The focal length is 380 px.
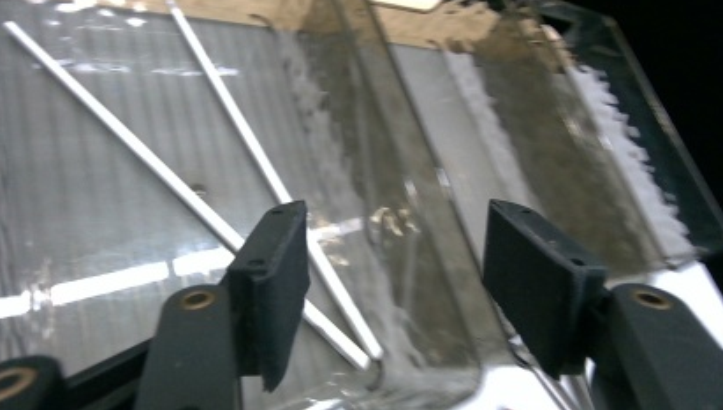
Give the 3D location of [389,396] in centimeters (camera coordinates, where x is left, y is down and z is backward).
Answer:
(-1.3, 9.2, -18.2)

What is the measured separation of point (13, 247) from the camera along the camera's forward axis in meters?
0.159

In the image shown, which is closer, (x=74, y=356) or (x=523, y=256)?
(x=523, y=256)

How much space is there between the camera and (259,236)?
0.270ft

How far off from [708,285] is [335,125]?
511 millimetres

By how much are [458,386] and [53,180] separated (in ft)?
0.656

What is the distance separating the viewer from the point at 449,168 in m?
0.307

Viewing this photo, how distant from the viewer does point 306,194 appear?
0.767ft

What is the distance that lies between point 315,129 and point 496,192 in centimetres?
17.2

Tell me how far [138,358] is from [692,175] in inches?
18.51

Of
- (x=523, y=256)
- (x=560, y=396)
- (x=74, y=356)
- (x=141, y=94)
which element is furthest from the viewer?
(x=560, y=396)

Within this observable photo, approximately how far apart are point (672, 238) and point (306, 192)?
381mm

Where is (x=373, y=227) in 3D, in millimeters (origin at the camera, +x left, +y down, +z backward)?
(-7, 12, -205)

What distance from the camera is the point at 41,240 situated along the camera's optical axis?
0.164m

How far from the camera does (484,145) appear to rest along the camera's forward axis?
0.342 meters

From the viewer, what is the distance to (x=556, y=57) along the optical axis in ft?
1.034

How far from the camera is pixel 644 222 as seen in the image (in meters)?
0.272

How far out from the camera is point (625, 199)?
0.280m

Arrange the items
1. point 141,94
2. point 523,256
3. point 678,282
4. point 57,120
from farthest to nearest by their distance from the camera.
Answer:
1. point 678,282
2. point 141,94
3. point 57,120
4. point 523,256

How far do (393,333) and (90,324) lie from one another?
13.9 cm

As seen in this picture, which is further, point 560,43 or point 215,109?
point 560,43

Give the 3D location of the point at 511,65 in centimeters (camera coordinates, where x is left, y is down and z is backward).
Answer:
(-13.4, -12.5, -34.0)
